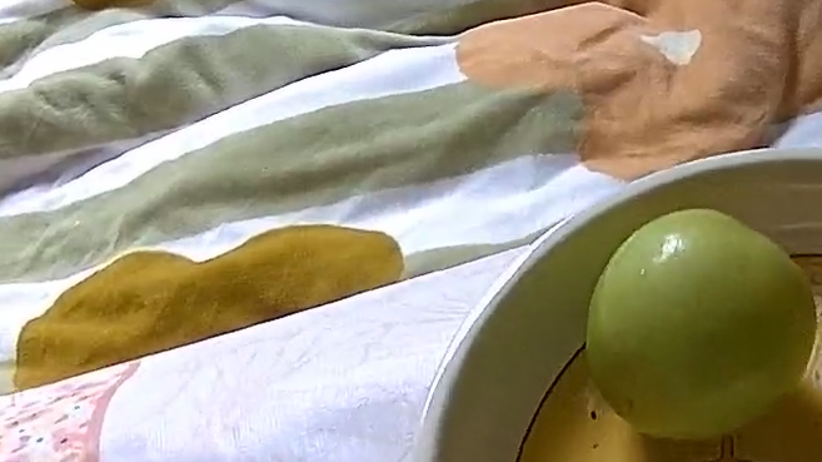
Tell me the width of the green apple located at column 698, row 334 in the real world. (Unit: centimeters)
Looks like 5.6cm.
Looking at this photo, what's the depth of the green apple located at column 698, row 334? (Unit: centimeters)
Depth: 21.1cm.
